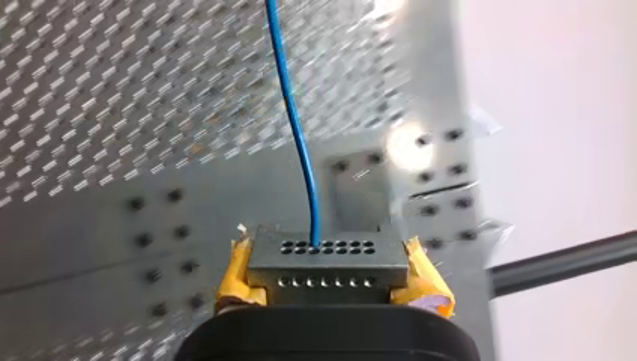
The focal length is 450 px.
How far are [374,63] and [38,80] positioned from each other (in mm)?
267

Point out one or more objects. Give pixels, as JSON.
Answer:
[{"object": "grey drilled metal connector", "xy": [328, 253]}, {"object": "thin blue cable", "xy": [296, 128]}]

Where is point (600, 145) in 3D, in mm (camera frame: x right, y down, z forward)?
(273, -47, 444)

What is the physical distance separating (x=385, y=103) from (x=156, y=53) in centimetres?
19.0

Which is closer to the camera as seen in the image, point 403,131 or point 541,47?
point 403,131

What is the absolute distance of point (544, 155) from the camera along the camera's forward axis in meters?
0.440

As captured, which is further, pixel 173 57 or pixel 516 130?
pixel 516 130

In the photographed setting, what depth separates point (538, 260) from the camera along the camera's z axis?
45.5cm

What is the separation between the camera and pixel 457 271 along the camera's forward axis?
16.06 inches

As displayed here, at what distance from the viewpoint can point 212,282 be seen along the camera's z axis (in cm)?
38.4

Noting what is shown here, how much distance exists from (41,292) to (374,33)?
1.135 feet

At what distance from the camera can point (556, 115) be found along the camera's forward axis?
43.2 centimetres

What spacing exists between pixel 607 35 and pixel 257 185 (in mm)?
350

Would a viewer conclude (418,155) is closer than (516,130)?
Yes

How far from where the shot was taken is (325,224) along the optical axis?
39.0 cm

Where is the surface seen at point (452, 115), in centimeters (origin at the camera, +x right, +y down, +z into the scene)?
(11.5, -6.8, 39.3)

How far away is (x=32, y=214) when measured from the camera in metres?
0.363

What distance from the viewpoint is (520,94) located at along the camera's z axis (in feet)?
1.390
